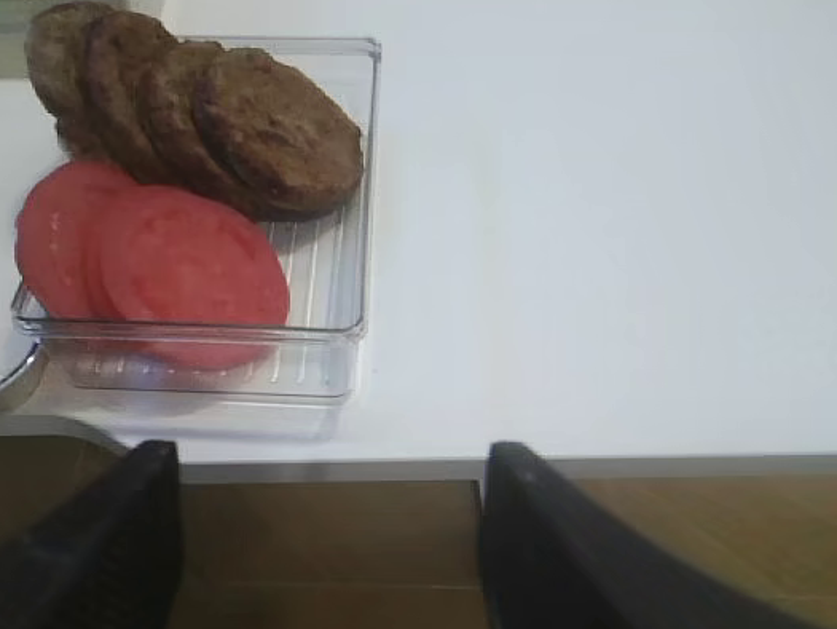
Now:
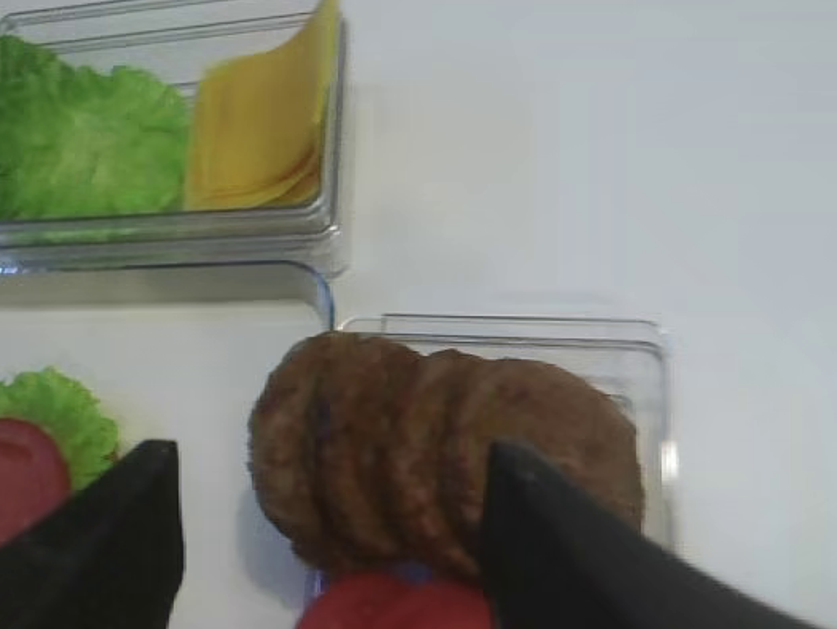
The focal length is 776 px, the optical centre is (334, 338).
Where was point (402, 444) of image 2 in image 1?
[163, 73]
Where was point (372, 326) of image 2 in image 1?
hidden
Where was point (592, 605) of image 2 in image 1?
on the gripper
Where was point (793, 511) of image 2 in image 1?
[475, 188]
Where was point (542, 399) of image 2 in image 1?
[284, 82]
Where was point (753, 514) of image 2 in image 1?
[446, 191]
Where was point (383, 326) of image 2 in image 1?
hidden
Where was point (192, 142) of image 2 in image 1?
out of view
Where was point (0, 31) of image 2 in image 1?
out of view
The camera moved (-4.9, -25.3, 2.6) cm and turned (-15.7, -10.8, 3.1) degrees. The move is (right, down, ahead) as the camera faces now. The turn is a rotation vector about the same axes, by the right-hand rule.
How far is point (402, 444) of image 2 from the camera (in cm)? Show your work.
Match in image 1: (163, 73)
Lens distortion: small
With the camera's turn undone = (163, 73) rotated by (15.7, 10.8, -3.1) degrees = (277, -177)
Parallax in y = -177 - 444 = -621 px
Pixels from centre = -177 - 338 = -515 px
Depth = (focal length * move down - pixels from centre * move ahead) / parallax = (776 * (-25.3) - (-515) * 2.6) / (-621) = (-19632.8 - (-1339)) / (-621) = -18293.8 / (-621) = 29.5 cm
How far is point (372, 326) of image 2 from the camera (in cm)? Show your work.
Match in image 1: hidden, so can't triangulate
Depth ≈ 38.7 cm
